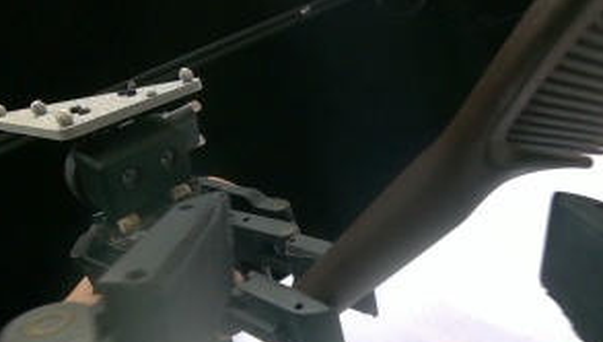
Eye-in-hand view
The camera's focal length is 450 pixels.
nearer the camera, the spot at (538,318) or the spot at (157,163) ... The spot at (157,163).
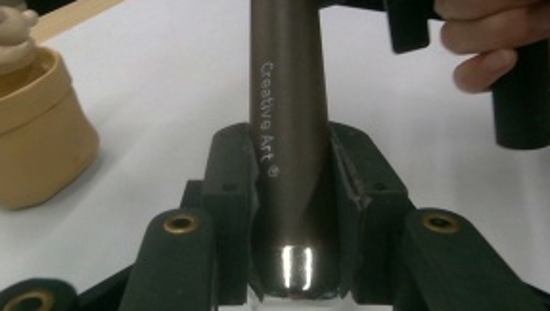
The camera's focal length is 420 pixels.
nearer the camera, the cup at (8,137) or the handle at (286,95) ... The handle.
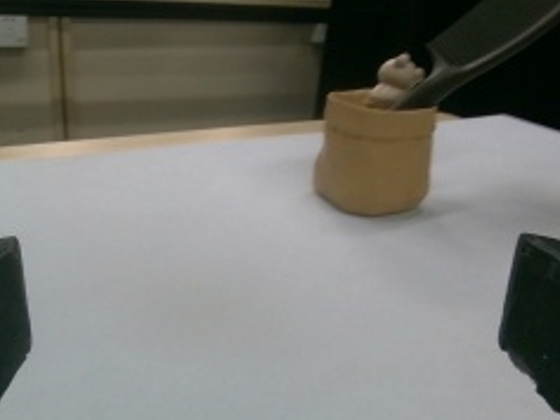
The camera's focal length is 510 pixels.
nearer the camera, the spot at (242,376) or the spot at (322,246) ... The spot at (242,376).
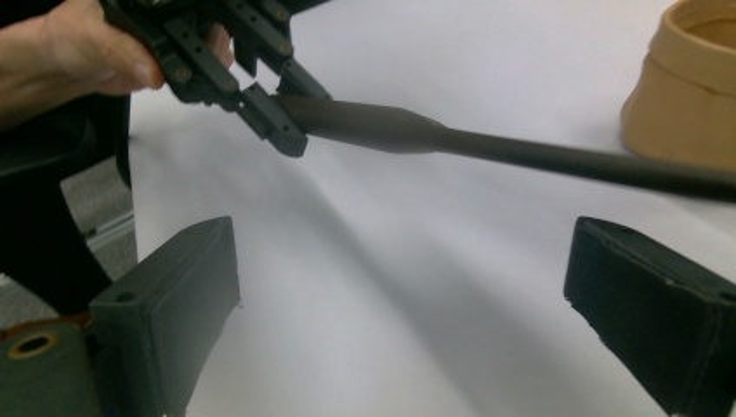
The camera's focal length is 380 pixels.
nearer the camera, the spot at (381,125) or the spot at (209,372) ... The spot at (381,125).
